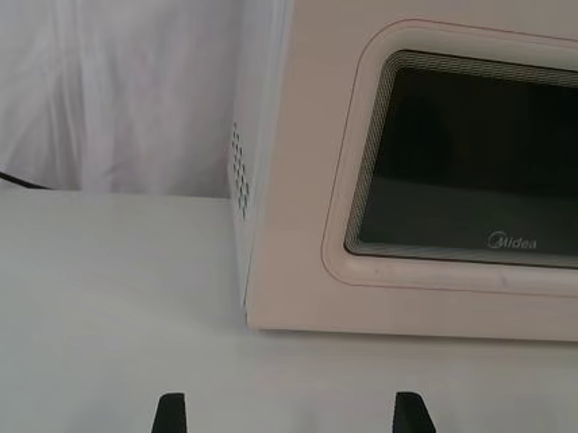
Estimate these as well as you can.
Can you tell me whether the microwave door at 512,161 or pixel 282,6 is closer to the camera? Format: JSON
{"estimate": "pixel 282,6"}

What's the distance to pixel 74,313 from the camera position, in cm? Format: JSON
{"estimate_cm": 36.0}

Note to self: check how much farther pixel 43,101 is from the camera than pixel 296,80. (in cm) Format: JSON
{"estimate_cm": 28.2}

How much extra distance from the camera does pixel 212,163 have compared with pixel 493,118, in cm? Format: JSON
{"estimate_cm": 31.8}

